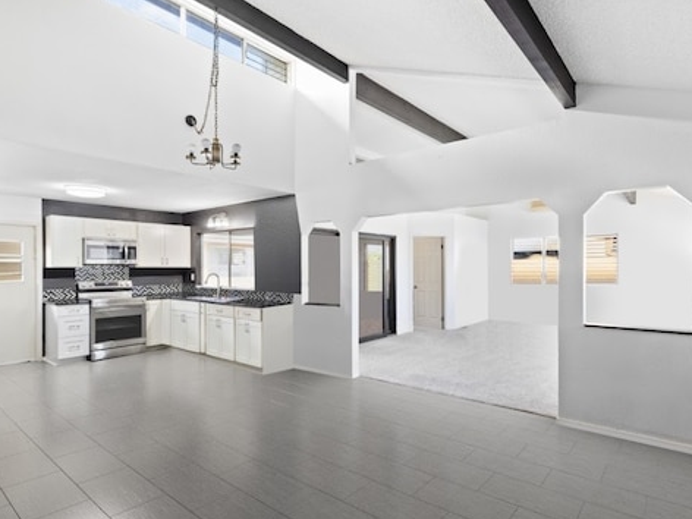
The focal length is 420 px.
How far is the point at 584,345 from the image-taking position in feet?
10.7

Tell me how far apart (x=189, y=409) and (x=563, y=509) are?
3.14 m

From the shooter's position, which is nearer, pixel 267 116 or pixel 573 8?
pixel 573 8

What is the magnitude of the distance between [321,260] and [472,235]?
4624 mm

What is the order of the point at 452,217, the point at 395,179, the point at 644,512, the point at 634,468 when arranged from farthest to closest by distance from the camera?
the point at 452,217
the point at 395,179
the point at 634,468
the point at 644,512

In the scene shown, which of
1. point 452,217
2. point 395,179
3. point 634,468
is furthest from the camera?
point 452,217

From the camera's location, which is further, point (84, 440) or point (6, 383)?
point (6, 383)

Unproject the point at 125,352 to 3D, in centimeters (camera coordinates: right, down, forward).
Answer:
(-325, 139, 628)

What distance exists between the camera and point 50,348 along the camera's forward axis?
232 inches

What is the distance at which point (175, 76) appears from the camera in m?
4.44

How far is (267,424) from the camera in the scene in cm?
349

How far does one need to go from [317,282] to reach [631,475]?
418cm

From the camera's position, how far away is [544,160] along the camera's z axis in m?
3.46

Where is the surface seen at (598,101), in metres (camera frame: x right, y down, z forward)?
(1.98, -1.22, 3.18)

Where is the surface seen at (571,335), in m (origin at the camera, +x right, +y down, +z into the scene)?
(1.88, 0.63, 3.33)

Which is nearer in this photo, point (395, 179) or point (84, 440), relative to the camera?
point (84, 440)

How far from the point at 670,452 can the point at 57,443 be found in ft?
14.6

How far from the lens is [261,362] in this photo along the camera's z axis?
17.0ft

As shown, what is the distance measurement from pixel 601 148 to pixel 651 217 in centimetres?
515

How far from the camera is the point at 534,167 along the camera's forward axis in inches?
138

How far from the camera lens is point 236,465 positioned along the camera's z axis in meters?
2.75

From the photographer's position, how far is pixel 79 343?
19.3ft

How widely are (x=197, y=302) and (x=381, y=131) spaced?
3.84m
